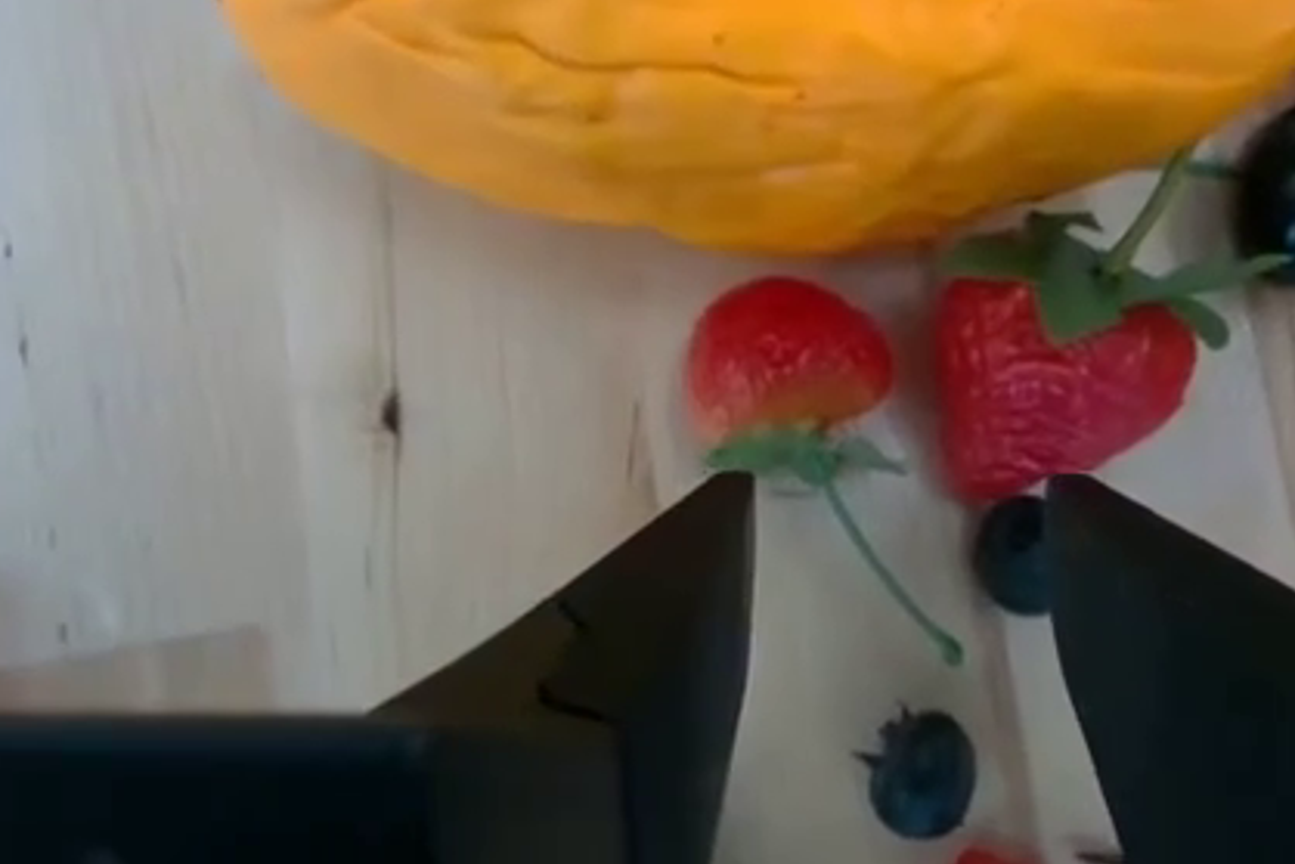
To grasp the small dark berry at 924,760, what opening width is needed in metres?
0.013
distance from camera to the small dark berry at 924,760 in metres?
0.123
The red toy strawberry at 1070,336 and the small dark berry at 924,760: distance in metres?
0.055
